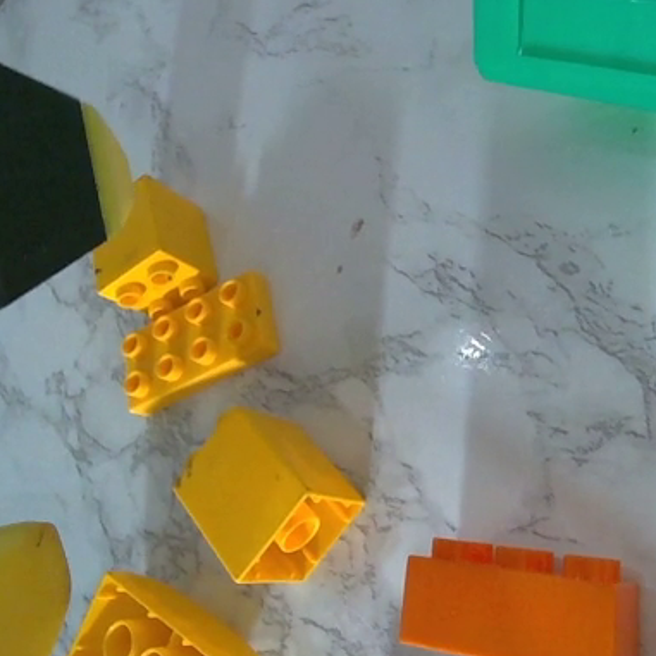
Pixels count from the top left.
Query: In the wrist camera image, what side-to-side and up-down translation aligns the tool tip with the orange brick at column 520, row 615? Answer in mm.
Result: 26 millimetres to the right and 48 millimetres down
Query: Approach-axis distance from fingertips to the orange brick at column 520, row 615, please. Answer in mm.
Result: 33 millimetres
